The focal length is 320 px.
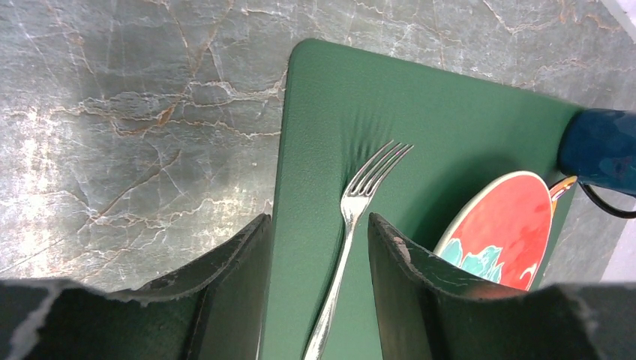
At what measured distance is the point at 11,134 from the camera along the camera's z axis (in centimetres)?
11.8

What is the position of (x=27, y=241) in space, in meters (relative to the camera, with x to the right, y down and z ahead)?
(-0.119, 0.024, 0.129)

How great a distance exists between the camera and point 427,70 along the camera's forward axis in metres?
0.22

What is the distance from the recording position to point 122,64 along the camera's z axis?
0.13m

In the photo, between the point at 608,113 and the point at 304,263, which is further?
the point at 608,113

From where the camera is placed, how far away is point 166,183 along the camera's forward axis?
152 millimetres

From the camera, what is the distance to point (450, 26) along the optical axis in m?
0.22

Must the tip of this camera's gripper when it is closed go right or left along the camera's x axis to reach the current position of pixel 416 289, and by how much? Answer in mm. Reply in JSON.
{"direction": "right", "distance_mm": 23}

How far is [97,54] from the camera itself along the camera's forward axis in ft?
0.41

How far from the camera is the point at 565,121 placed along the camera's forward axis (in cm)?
36.3

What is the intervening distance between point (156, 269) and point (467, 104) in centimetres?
24.4

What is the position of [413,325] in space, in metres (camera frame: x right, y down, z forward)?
(0.021, 0.034, 0.075)

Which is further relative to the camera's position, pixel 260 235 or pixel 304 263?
pixel 304 263

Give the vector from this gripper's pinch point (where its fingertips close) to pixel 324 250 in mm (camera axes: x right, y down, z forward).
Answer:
(3, 29, 70)

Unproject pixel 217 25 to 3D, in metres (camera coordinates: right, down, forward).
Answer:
(-0.047, -0.069, 0.144)

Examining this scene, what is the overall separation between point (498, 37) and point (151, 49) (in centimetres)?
24.8

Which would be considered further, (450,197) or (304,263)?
(450,197)

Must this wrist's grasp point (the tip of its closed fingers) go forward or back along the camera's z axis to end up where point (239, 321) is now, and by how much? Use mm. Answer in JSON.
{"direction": "back", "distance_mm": 60}

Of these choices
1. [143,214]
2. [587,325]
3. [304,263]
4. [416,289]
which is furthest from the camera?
[304,263]

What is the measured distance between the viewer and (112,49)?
0.13 meters

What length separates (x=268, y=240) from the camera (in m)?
0.14

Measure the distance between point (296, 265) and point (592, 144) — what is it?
0.35 m

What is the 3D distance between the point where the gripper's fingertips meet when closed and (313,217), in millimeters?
57

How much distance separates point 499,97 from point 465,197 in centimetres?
9.2

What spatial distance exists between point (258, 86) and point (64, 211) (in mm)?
100

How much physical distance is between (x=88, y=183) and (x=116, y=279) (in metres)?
0.05

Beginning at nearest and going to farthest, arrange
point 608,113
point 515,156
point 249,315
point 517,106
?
point 249,315
point 517,106
point 515,156
point 608,113
